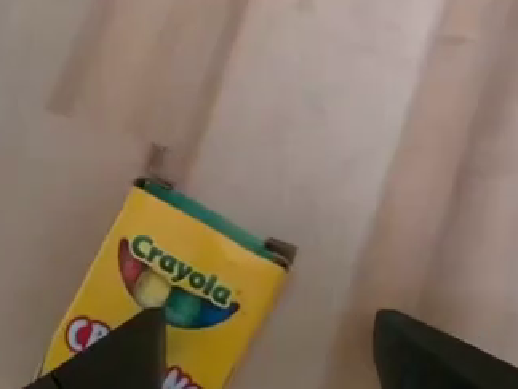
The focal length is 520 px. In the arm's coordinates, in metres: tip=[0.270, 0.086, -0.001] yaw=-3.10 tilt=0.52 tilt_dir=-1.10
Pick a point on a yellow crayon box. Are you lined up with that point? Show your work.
Yellow crayon box: pixel (176, 296)
Going straight down, the gripper lands at: (279, 335)
Error right in the image ≈ -0.019 m
Error up in the image ≈ 0.009 m
Image right, in the arm's axes = (cos(yaw), sin(yaw)) = (cos(-3.10), sin(-3.10)) = (-0.999, -0.042)
Image up, in the arm's axes = (-sin(yaw), cos(yaw)) = (0.042, -0.999)
Move = error right × image right + error up × image up = -0.019 × (-0.999, -0.042) + 0.009 × (0.042, -0.999) = (0.019, -0.008) m
New position = tip + move = (0.270, 0.086) + (0.019, -0.008) = (0.289, 0.078) m
Distance to move = √(0.019² + (-0.008)²) = 0.021 m
Lined up (within 0.02 m)? 0.021 ≥ 0.02, so no
